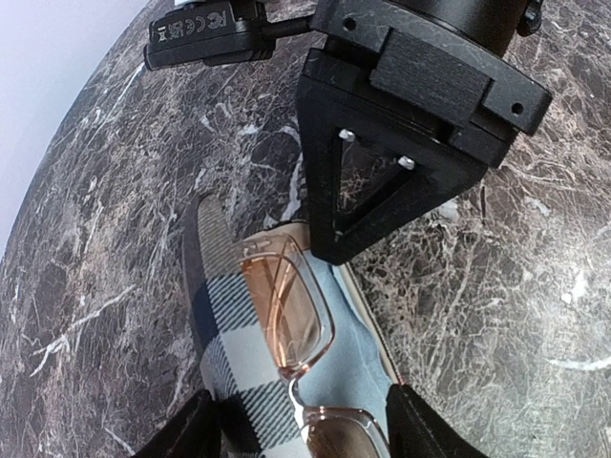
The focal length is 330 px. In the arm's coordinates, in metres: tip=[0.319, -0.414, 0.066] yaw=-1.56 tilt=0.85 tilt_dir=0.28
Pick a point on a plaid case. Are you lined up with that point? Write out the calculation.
Plaid case: pixel (241, 376)
Going straight down, the gripper lands at: (305, 403)
Offset right in the image ≈ -0.008 m
Offset up in the image ≈ 0.010 m
Image right, in the arm's axes = (cos(yaw), sin(yaw)) = (cos(-1.56), sin(-1.56)) = (0.011, -1.000)
Image up, in the arm's axes = (-sin(yaw), cos(yaw)) = (1.000, 0.011)
Move = offset right × image right + offset up × image up = -0.008 × (0.011, -1.000) + 0.010 × (1.000, 0.011) = (0.010, 0.008) m
New position = tip + move = (0.319, -0.414) + (0.010, 0.008) = (0.329, -0.406) m
Length of the move = √(0.010² + 0.008²) = 0.013 m
Lined up (within 0.02 m)? 0.013 < 0.02, so yes
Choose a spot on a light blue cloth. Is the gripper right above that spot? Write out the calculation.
Light blue cloth: pixel (348, 377)
Going straight down, the gripper lands at: (305, 403)
Offset right in the image ≈ 0.010 m
Offset up in the image ≈ 0.007 m
Image right, in the arm's axes = (cos(yaw), sin(yaw)) = (cos(-1.56), sin(-1.56)) = (0.011, -1.000)
Image up, in the arm's axes = (-sin(yaw), cos(yaw)) = (1.000, 0.011)
Move = offset right × image right + offset up × image up = 0.010 × (0.011, -1.000) + 0.007 × (1.000, 0.011) = (0.007, -0.010) m
New position = tip + move = (0.319, -0.414) + (0.007, -0.010) = (0.326, -0.424) m
Length of the move = √(0.007² + (-0.010)²) = 0.012 m
Lined up (within 0.02 m)? 0.012 < 0.02, so yes
